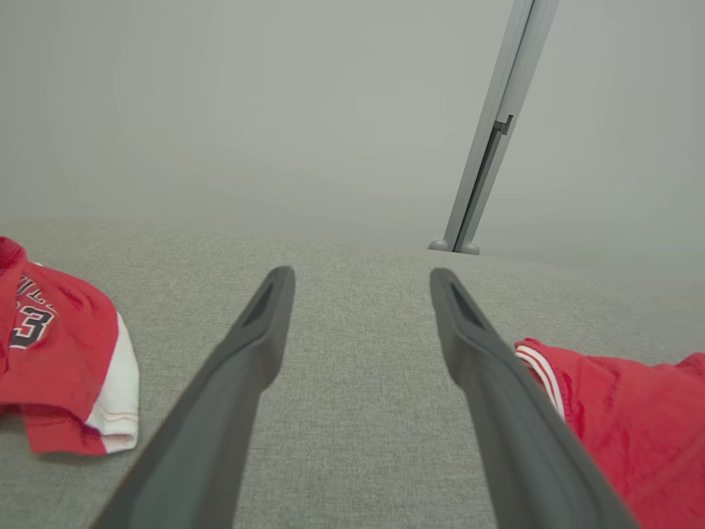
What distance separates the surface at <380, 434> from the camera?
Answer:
About 215 mm.
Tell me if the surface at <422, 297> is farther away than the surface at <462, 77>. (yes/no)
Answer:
no
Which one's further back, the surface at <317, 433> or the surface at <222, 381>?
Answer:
The surface at <317, 433>, it's more distant.
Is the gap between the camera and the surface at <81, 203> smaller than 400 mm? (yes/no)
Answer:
no
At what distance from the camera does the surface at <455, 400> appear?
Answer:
It's 240 mm away.
